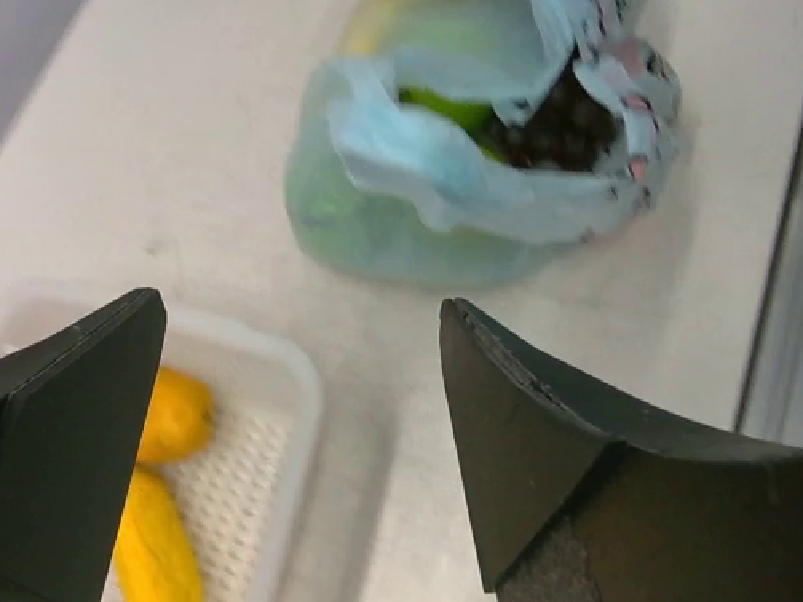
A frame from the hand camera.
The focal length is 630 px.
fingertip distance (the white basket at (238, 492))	31.2 centimetres
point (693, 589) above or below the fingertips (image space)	below
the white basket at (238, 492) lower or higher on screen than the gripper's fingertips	lower
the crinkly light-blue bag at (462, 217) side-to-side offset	8.0 centimetres right
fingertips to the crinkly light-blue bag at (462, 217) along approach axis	14.2 centimetres
